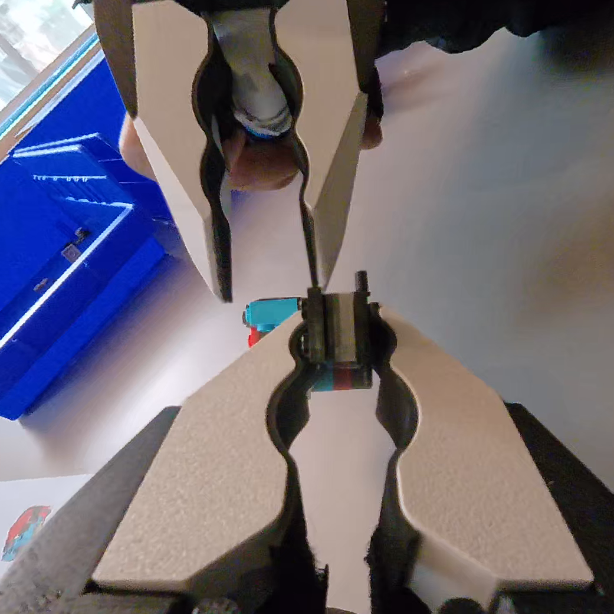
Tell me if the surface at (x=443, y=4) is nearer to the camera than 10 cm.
no

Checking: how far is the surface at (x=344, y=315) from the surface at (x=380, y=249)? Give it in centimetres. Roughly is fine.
~18 cm

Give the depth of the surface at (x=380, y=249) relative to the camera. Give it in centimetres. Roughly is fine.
~28 cm

